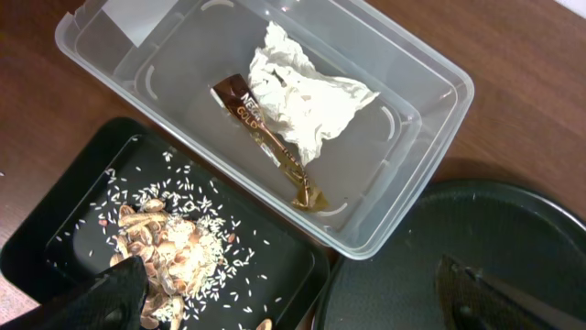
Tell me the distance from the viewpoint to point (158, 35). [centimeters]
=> 33.9 centimeters.
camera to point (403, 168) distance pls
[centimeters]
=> 31.1 centimeters.
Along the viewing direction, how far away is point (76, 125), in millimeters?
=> 332 millimeters.
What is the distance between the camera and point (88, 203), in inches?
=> 12.4 inches.
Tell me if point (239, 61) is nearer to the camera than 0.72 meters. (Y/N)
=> Y.
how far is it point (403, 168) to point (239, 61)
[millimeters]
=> 222 millimeters.
